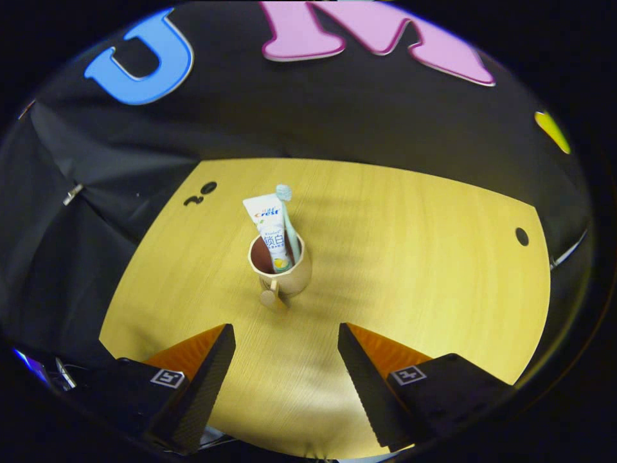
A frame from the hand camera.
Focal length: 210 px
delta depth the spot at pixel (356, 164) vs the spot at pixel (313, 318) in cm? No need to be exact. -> Approximately 20 cm.
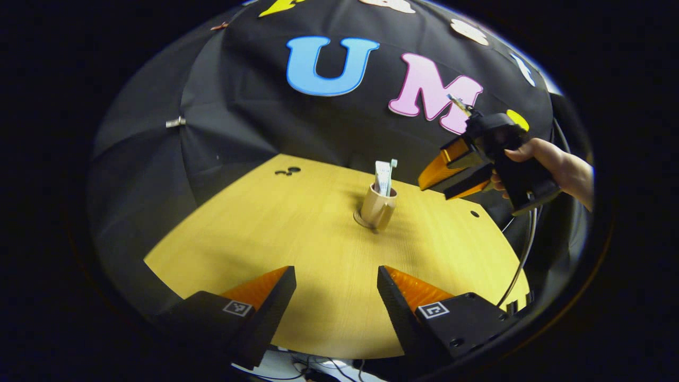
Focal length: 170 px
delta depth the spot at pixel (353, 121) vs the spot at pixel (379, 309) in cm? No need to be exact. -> Approximately 35 cm.
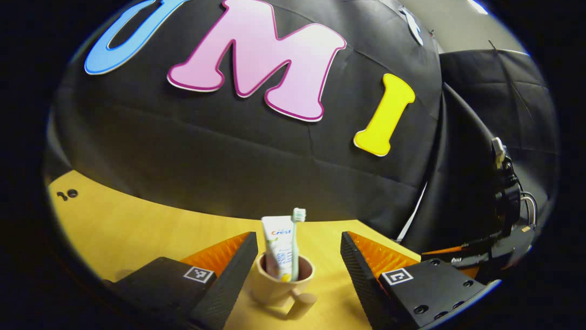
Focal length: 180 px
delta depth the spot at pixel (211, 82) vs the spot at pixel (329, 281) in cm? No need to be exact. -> Approximately 4 cm.
